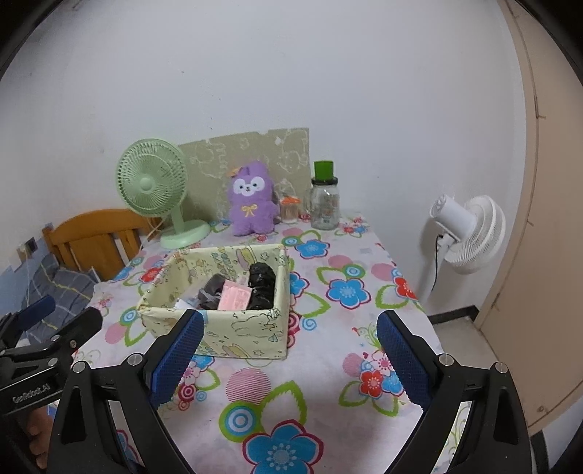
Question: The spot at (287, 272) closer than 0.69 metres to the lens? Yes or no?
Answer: yes

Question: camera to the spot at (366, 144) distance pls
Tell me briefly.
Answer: Somewhere near 0.632 metres.

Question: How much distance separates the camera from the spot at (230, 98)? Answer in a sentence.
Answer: It's 0.558 metres away.

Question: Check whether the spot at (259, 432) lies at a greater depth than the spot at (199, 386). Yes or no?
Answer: no

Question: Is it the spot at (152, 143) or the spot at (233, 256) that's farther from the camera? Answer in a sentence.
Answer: The spot at (152, 143) is the more distant one.

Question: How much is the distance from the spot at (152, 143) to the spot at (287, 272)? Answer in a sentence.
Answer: The distance is about 0.448 metres.

